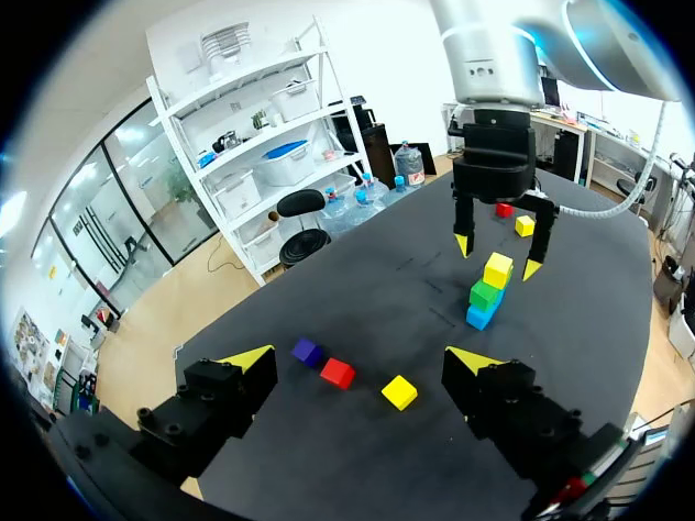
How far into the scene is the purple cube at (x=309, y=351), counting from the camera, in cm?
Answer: About 31.0 centimetres
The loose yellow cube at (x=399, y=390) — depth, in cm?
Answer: About 23.2 centimetres
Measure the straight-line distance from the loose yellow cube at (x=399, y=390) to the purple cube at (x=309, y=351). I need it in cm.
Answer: About 13.9 centimetres
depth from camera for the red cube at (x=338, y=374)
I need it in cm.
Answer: About 27.1 centimetres
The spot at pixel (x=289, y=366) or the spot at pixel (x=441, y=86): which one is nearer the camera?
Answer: The spot at pixel (x=289, y=366)
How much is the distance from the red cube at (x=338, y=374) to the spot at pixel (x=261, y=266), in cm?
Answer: About 149.5 centimetres
